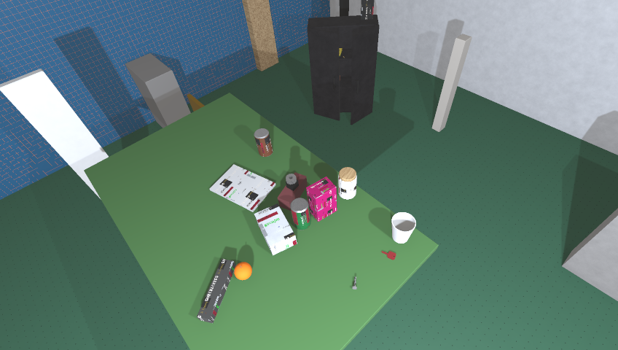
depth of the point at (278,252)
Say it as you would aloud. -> one hundred nineteen centimetres
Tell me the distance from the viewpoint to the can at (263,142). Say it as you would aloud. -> one hundred forty-five centimetres
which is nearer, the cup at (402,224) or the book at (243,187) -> the cup
